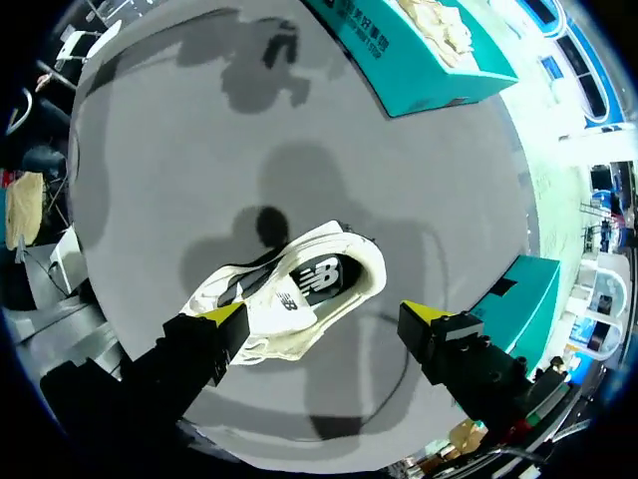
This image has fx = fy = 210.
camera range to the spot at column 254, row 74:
24.6 cm.
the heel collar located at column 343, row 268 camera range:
24.4 cm.
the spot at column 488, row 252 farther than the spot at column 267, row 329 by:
15.5 cm.
